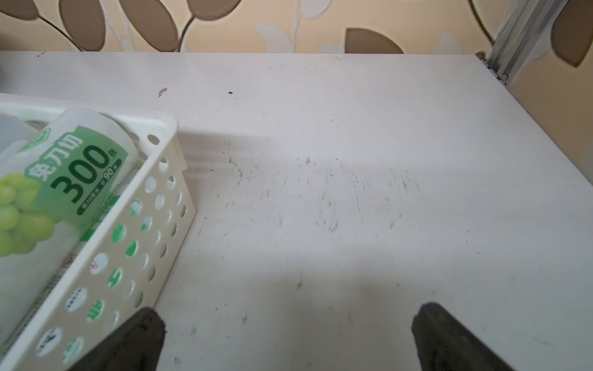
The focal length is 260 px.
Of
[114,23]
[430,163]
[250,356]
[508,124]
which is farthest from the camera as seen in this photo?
[114,23]

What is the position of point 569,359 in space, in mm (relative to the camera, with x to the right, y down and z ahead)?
(158, 94, 166)

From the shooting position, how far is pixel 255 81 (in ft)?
1.182

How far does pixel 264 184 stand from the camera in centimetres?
23.5

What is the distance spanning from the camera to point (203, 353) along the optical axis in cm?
15.4

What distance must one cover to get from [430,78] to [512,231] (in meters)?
0.237

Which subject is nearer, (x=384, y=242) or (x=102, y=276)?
(x=102, y=276)

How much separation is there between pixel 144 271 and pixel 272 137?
17.5 cm

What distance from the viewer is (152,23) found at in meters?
0.366

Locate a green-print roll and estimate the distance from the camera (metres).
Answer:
(6, 209), 0.110 metres

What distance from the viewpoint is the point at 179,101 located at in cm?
32.3

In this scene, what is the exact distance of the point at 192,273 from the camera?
18.1cm

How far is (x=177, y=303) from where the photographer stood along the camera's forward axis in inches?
6.64

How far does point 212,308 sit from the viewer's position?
0.168 meters

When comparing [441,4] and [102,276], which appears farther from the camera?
[441,4]

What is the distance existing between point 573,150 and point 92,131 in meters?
0.485

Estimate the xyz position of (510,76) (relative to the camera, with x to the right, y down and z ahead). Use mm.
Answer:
(325, -155, 415)

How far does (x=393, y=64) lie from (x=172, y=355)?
0.421 metres
